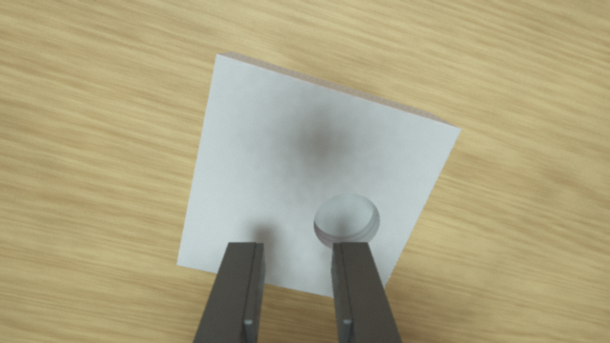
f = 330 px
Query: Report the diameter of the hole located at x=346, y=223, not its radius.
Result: approximately 2.6 cm
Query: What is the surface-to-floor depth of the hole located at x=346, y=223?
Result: approximately 1.1 cm
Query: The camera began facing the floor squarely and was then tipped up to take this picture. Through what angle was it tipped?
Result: approximately 22 deg
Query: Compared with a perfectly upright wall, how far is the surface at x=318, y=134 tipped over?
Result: approximately 90 deg
